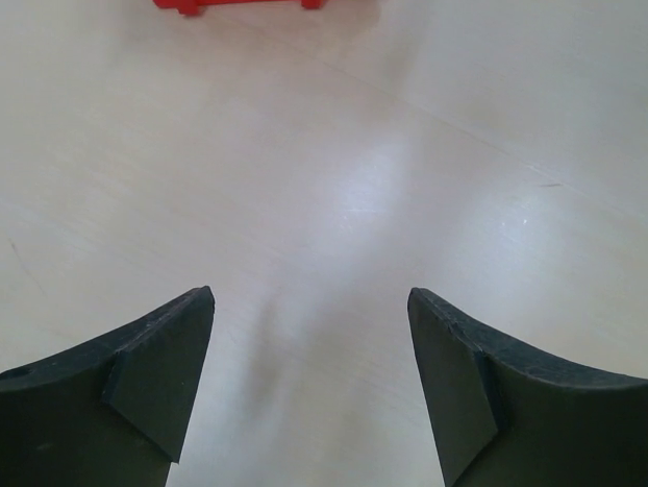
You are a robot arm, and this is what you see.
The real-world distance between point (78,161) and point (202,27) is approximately 5.2 inches.
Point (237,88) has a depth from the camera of 11.5 inches.
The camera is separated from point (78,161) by 10.9 inches.
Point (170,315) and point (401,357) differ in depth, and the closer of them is point (170,315).
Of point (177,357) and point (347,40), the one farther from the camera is point (347,40).
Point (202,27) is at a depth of 11.9 inches.
